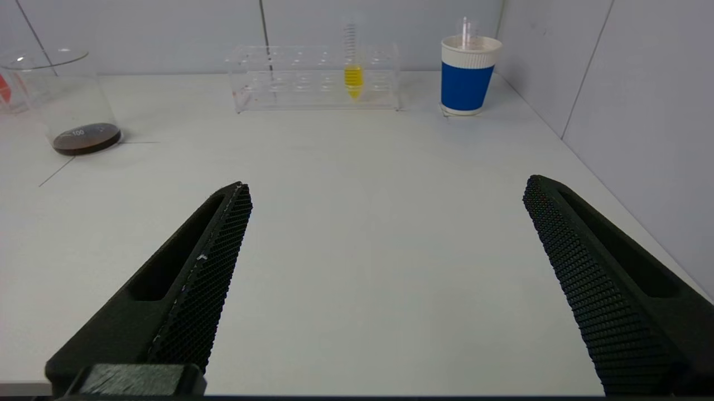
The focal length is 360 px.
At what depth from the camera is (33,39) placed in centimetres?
63.1

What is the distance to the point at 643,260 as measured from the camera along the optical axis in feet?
0.27

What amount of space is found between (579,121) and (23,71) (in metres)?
0.59

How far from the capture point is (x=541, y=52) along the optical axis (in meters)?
0.49

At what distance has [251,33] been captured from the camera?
0.62m

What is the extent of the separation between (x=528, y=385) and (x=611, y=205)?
0.22 metres

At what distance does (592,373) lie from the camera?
21.7 cm

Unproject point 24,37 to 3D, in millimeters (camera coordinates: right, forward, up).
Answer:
(-583, 629, 293)

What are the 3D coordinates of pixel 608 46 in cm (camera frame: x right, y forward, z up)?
(24.7, 35.7, 15.8)

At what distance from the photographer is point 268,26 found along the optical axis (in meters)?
0.62

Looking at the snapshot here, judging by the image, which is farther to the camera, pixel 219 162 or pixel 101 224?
pixel 219 162

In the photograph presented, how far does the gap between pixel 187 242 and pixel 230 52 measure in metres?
0.64

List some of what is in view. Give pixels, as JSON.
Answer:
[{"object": "glass beaker", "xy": [67, 106]}]

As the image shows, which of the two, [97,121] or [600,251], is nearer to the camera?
[600,251]

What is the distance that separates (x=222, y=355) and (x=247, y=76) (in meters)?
0.44

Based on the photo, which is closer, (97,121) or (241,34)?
(97,121)

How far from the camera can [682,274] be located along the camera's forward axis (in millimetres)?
278

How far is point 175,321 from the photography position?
0.07m
